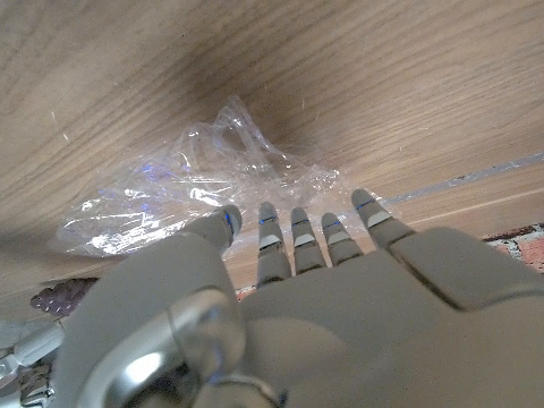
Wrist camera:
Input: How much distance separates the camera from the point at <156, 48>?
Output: Roughly 4.9 inches from the viewpoint.
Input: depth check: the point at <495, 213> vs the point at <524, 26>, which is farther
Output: The point at <495, 213> is deeper.
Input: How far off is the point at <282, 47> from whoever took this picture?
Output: The depth is 5.1 inches.
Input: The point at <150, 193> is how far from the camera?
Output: That's 7.5 inches.
